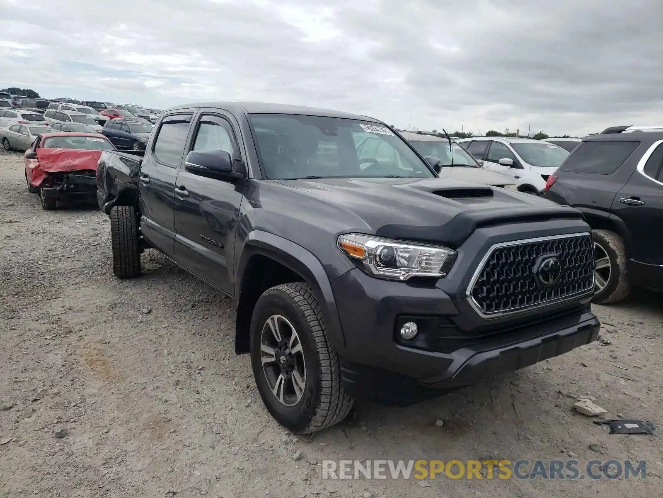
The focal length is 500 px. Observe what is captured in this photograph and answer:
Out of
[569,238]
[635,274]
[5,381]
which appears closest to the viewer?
[569,238]

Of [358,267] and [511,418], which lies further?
[511,418]

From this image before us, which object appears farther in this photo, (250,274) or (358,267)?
(250,274)

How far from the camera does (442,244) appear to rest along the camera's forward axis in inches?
91.7

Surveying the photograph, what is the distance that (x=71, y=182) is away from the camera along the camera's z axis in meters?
9.84

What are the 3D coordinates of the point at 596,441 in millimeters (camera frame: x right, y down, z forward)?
(1548, 1124, 2893)

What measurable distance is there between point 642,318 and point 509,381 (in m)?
2.21

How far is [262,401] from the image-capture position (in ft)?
10.6

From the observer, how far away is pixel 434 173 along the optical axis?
4.06 meters

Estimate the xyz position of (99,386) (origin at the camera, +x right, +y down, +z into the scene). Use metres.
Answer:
(-1.59, 0.94, 3.38)

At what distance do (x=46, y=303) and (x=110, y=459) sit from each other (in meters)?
2.80

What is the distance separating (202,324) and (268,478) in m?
2.20

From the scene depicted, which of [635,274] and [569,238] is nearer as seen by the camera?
[569,238]

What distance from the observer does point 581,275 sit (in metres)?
2.79

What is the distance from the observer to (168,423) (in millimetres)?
2996

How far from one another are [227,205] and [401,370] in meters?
1.72

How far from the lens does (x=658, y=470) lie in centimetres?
265

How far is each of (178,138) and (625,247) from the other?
172 inches

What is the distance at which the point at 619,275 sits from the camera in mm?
4875

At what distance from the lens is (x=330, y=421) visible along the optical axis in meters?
2.68

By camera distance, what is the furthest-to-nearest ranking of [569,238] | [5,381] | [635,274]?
[635,274]
[5,381]
[569,238]

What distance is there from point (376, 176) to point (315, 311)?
4.70 ft

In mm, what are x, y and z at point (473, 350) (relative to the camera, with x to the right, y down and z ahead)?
(658, 466, 2289)
